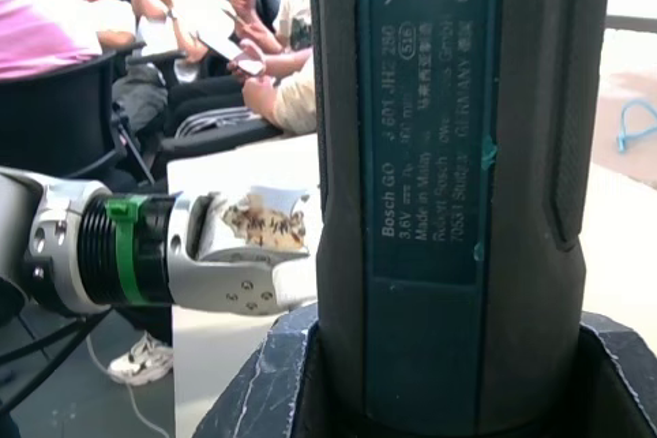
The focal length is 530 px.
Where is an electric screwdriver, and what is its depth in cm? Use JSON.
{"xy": [460, 41], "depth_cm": 5.7}
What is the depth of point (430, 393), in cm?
6.7
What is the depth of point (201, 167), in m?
0.63
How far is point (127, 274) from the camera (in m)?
0.26
